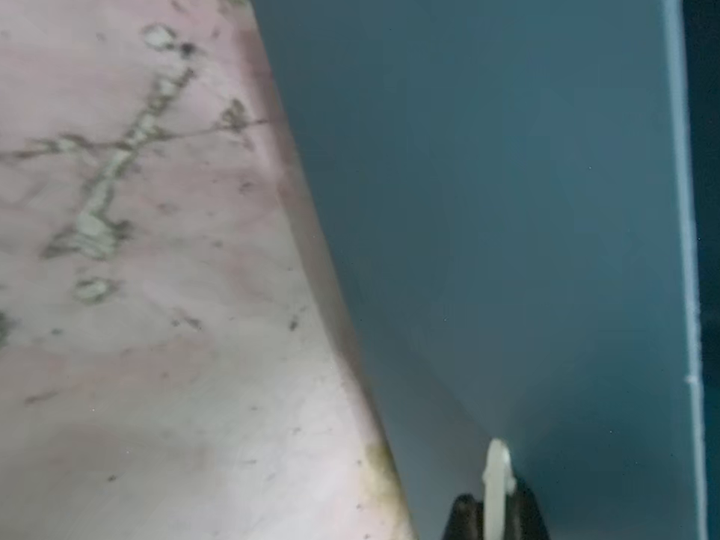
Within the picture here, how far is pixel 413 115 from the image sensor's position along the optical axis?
7.4cm

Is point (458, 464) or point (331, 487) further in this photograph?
point (331, 487)

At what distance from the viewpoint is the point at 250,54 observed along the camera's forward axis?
104 mm

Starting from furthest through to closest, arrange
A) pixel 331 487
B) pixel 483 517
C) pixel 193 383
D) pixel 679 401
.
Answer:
pixel 331 487 > pixel 193 383 > pixel 483 517 > pixel 679 401

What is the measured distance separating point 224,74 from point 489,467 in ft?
0.271

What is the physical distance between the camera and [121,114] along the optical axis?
3.70 inches

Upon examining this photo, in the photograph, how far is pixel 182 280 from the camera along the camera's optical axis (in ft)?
0.339

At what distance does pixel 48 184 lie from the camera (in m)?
0.090

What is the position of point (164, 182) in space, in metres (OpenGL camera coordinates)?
(-0.032, 0.015, -0.099)

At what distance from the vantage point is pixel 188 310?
105mm

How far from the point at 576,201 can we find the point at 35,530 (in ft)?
0.314

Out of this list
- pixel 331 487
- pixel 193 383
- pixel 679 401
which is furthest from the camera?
pixel 331 487

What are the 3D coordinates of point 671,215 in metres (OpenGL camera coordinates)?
(0.034, 0.006, -0.049)

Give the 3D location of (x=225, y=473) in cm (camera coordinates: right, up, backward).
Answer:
(-2.5, -3.8, -11.3)

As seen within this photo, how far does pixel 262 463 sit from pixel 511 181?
0.269ft

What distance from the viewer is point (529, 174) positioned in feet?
0.203

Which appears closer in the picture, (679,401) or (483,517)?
(679,401)

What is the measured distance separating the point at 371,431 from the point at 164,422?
0.159 feet

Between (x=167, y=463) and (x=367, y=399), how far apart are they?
0.044m

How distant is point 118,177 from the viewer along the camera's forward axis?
9.5 centimetres

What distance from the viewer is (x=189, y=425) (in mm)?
108

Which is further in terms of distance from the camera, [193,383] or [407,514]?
[407,514]
